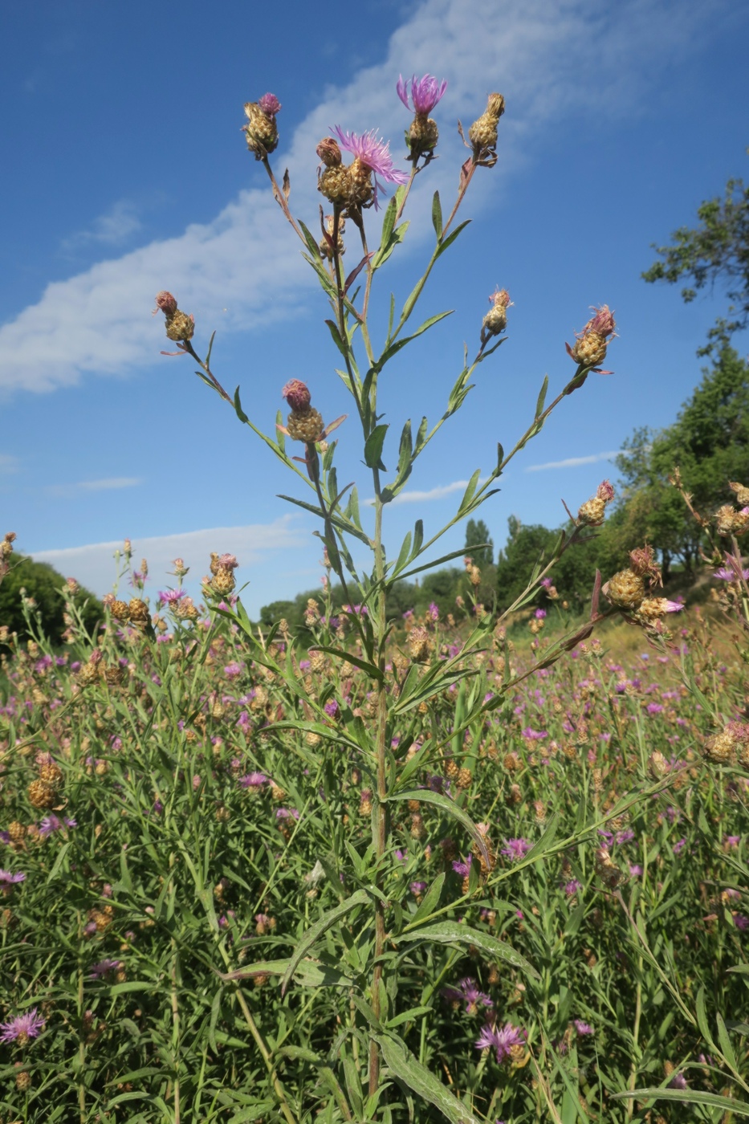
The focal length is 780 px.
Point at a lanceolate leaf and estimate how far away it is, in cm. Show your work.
Location: (468, 938)
Edges: (392, 938), (538, 974)
Size in the image = √((538 − 392)² + (974 − 938)²) = 150 px
Physical size ≈ 6.3 cm
Distance = focal length × physical size / size in the image = 780 × 6.3 / 150 = 32.8 cm
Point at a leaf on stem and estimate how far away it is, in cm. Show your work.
Location: (319, 930)
Edges: (281, 992), (360, 890)
Size in the image = √((360 − 281)² + (992 − 890)²) = 129 px
Physical size ≈ 5.2 cm
Distance = focal length × physical size / size in the image = 780 × 5.2 / 129 = 31.4 cm
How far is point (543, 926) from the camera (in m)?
0.484
